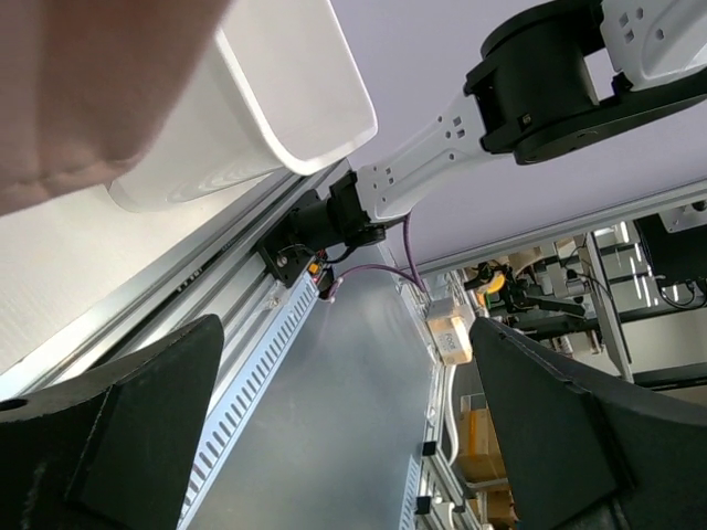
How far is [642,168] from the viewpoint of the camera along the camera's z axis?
730 millimetres

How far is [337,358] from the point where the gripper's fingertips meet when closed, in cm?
46.3

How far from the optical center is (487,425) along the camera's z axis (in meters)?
3.919

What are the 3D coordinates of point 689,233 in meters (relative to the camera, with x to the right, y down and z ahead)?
(0.658, -0.070, 0.836)

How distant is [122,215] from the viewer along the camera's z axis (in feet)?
1.157

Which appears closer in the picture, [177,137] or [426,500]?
[177,137]

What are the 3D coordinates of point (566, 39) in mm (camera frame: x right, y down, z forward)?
(139, -152, 281)

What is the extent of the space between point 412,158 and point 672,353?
213.16 inches

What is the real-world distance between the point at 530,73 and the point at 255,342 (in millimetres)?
349

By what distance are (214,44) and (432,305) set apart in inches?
35.37

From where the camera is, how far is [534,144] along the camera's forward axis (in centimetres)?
29.3

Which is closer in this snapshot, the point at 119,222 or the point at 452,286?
the point at 119,222

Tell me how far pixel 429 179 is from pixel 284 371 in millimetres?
261

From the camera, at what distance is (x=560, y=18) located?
27.9cm

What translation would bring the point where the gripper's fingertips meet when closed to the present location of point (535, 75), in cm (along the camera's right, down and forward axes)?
(12.2, -14.8, 13.5)

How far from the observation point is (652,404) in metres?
0.072

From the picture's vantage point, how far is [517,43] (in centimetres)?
28.8

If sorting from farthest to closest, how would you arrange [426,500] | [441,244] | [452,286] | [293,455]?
[452,286] → [441,244] → [426,500] → [293,455]

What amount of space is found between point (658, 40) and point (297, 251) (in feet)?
1.375

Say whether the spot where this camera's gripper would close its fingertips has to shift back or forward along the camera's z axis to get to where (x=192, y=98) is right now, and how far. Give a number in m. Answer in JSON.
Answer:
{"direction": "forward", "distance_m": 0.123}

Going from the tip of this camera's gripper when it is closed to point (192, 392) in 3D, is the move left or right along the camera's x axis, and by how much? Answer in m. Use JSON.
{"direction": "left", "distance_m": 0.043}

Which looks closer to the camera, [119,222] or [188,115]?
[188,115]

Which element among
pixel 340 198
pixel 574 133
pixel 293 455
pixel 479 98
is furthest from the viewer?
pixel 340 198

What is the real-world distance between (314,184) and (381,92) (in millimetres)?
230

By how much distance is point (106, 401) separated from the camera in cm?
7.8

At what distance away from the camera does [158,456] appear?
0.324 ft

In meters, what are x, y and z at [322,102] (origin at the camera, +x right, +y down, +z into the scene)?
(-0.038, -0.195, 0.500)
